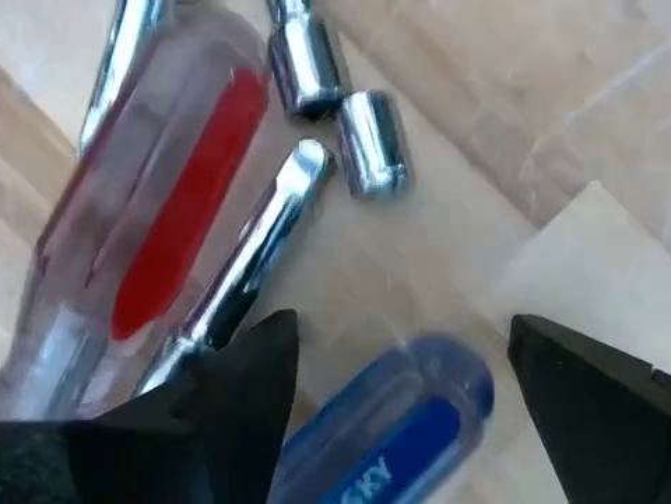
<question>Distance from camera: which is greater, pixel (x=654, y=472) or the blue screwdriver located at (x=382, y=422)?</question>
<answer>blue screwdriver located at (x=382, y=422)</answer>
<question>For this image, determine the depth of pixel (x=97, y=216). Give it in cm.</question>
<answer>10.7</answer>
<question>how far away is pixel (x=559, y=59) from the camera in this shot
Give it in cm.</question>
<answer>10.8</answer>
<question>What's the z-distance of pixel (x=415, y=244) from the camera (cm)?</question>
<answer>10.9</answer>
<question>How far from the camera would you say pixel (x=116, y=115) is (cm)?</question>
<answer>10.6</answer>
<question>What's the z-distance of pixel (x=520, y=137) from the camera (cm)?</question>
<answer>10.8</answer>
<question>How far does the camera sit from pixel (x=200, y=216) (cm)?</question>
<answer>10.8</answer>
